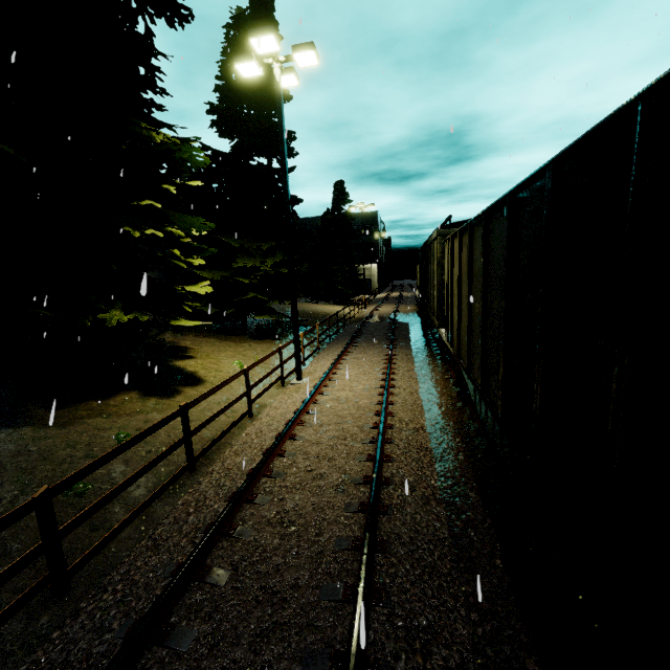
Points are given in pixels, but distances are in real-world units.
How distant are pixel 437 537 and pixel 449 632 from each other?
1243 millimetres

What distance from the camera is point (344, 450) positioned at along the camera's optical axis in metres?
6.76

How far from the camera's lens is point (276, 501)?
5305 mm

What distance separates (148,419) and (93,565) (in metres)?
3.57

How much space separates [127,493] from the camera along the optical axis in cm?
548

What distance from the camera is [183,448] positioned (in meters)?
6.93

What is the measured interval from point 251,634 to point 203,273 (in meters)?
14.7

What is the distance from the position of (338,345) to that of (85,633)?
13.9 metres

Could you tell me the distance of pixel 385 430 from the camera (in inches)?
292

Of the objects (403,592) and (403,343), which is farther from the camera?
(403,343)

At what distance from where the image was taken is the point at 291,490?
5.58m

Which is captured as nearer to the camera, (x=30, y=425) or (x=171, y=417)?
(x=171, y=417)

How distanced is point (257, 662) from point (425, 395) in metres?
7.57

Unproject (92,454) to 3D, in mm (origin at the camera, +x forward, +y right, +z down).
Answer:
(6094, -4408, 2180)

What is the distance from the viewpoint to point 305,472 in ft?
19.9

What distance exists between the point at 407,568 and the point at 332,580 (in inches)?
35.6

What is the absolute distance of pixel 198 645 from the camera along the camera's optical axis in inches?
128

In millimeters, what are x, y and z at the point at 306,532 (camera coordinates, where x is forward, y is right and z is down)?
(4648, -399, 2738)

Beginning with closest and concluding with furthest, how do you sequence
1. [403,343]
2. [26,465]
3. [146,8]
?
[26,465] → [146,8] → [403,343]

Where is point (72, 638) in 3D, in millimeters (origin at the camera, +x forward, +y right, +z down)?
(3463, -2711, 3133)

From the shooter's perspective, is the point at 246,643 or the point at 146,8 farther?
the point at 146,8

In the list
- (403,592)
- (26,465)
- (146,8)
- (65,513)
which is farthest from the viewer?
(146,8)

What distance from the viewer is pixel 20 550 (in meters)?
4.23
